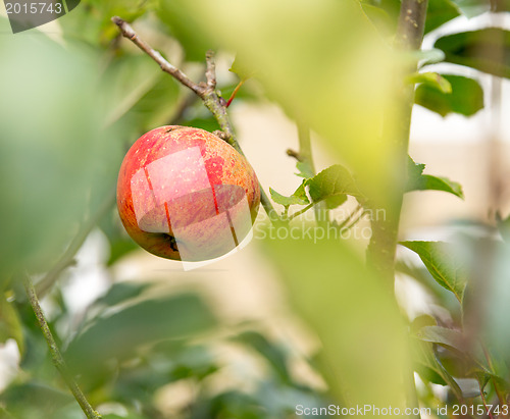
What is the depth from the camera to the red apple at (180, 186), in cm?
67.6
